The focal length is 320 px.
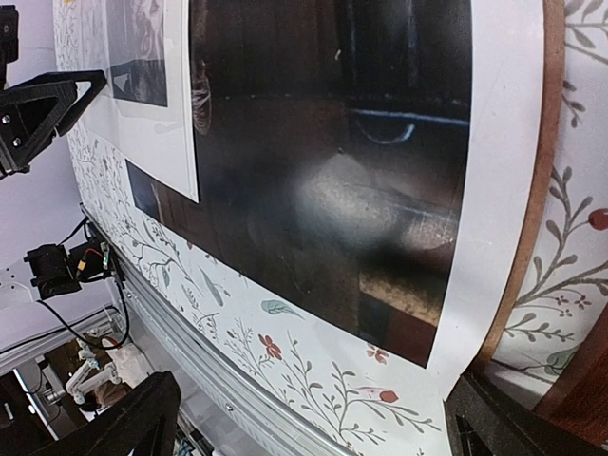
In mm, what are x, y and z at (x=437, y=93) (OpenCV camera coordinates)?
(32, -32, 69)

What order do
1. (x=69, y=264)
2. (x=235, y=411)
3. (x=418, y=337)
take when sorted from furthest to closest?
(x=69, y=264)
(x=235, y=411)
(x=418, y=337)

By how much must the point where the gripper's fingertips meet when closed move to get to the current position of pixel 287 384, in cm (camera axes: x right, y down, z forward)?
(-1.3, 4.6, 9.3)

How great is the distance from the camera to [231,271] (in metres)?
0.176

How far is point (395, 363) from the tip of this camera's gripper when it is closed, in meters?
0.038

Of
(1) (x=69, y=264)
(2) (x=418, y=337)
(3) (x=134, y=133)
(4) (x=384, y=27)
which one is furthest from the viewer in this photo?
(1) (x=69, y=264)

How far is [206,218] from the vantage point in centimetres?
17.1

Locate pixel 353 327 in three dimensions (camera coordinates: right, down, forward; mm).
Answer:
(19, 39, 121)

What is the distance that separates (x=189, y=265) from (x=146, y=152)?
86 millimetres

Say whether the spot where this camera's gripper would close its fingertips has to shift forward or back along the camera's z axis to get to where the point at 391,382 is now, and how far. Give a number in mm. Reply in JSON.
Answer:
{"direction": "forward", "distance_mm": 25}

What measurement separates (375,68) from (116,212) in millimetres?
364

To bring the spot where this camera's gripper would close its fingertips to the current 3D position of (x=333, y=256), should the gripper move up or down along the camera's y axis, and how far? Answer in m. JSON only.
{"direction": "up", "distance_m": 0.041}

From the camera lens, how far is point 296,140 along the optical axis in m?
0.106

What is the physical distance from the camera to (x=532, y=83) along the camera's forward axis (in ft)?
0.172

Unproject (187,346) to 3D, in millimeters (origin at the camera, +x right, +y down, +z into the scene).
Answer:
(-130, 133, 326)

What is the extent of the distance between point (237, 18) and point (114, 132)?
21.3 cm

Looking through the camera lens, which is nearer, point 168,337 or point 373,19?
point 373,19

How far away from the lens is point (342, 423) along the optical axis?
6.29 inches

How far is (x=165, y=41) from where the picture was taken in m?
0.141

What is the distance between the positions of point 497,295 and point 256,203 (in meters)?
0.097

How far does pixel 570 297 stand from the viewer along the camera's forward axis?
0.061 meters

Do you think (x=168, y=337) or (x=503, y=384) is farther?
(x=168, y=337)

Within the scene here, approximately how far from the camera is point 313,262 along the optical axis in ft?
0.405

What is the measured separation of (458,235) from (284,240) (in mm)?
71

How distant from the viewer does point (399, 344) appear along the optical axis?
108 mm

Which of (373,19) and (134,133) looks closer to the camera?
(373,19)
